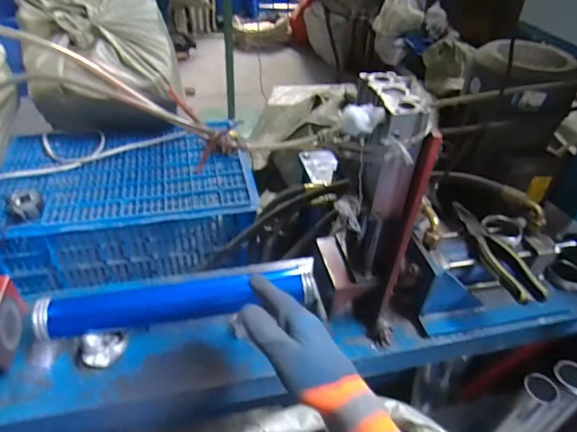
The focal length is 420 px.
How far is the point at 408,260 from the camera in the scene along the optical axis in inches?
23.45

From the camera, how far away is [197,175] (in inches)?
41.74

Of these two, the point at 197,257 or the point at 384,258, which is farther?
the point at 197,257

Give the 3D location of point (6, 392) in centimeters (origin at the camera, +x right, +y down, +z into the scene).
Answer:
(-34.3, 21.5, 51.1)

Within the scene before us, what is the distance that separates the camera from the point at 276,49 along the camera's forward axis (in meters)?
2.608

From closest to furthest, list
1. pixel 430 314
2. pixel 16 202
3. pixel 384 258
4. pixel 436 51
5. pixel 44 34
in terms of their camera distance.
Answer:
pixel 384 258 → pixel 430 314 → pixel 16 202 → pixel 44 34 → pixel 436 51

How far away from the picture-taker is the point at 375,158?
0.434 m

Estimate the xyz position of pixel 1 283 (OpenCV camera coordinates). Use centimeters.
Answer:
(-35.3, 8.4, 51.7)

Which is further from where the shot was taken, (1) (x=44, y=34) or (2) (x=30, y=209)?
(1) (x=44, y=34)

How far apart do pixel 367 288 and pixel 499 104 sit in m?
0.347

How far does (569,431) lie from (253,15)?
2.673 metres

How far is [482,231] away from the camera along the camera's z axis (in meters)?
0.624

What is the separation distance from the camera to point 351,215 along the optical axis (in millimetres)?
471

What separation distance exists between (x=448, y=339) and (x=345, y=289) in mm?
179

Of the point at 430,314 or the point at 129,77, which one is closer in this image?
the point at 430,314

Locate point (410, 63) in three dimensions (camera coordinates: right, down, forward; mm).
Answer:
(519, -650, 1782)

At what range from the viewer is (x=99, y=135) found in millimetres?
1129

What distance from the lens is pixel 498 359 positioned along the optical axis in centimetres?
92.6

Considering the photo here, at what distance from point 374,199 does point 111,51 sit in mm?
855

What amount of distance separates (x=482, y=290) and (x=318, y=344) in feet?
1.248

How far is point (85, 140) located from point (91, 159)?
0.073m

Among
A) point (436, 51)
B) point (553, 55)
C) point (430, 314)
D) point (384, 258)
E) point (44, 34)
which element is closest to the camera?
point (384, 258)

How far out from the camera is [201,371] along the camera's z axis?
1.787 feet
